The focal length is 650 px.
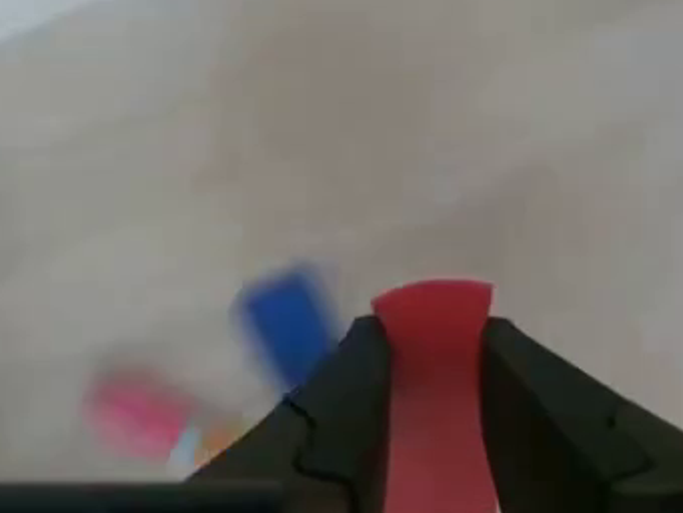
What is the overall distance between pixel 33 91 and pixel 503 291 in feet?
0.399

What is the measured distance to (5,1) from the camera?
0.137 m

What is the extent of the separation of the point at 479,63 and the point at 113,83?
8.4cm

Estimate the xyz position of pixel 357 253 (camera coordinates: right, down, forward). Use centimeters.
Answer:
(0.4, -0.1, 16.2)

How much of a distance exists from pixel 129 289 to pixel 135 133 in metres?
0.038

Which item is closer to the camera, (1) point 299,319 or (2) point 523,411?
(2) point 523,411

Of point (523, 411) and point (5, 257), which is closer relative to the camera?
point (523, 411)

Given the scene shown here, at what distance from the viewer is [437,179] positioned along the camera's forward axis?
0.520ft

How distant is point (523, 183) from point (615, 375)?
0.213 feet

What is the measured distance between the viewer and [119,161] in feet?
0.490

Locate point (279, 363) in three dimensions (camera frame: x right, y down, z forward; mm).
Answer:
(-16, 27, 167)

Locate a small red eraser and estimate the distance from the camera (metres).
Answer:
(435,371), 0.098 metres

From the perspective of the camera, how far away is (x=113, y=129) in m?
0.147

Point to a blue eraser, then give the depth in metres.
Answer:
[287,323], 0.165 metres

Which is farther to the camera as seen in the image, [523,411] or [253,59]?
[253,59]

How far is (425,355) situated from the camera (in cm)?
9.8

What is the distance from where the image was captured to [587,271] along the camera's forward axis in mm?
171

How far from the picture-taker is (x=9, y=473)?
0.560ft

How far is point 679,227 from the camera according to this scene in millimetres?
170
